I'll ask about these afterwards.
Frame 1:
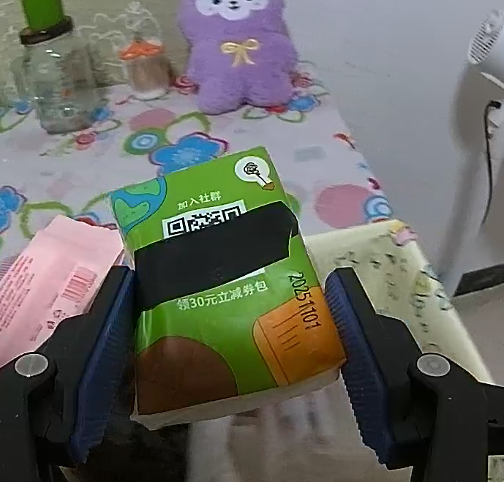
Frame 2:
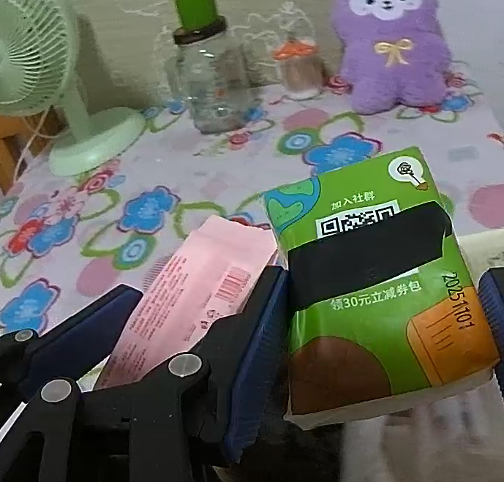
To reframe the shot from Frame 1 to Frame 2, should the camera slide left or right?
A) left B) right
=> A
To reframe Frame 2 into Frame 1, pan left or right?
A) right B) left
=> A
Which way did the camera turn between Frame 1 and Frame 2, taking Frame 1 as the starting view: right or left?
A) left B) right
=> A
